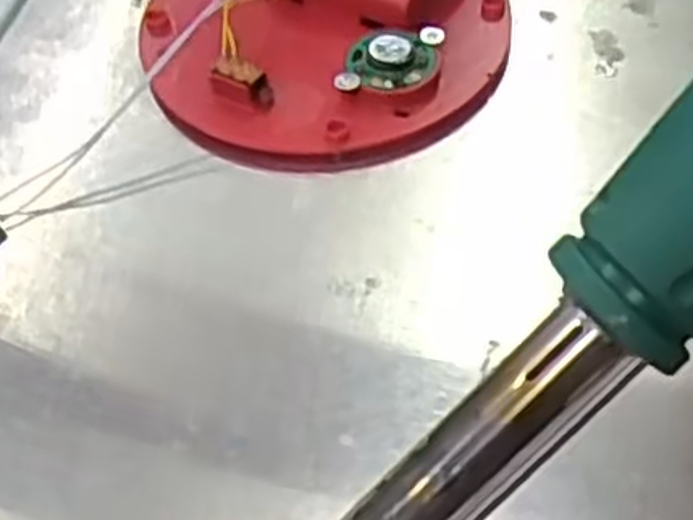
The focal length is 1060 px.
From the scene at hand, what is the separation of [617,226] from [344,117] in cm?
18.4

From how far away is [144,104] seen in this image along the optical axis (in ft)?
1.142

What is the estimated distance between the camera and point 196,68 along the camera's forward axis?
342mm

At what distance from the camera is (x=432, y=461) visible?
0.544 feet

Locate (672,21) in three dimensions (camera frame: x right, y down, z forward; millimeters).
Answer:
(111, -81, 354)

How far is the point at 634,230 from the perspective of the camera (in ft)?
0.488

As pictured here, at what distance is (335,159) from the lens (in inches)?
12.84

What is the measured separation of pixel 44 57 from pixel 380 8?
0.378 ft

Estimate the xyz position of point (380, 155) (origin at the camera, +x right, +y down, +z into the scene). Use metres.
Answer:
(0.011, -0.032, 0.328)

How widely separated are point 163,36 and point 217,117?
49 millimetres

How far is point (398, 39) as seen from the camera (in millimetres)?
334

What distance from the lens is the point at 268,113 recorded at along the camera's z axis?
335 mm

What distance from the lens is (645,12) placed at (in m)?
0.358

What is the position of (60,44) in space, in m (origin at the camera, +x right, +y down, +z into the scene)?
(-0.097, -0.074, 0.374)

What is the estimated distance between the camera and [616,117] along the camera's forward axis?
1.075 feet
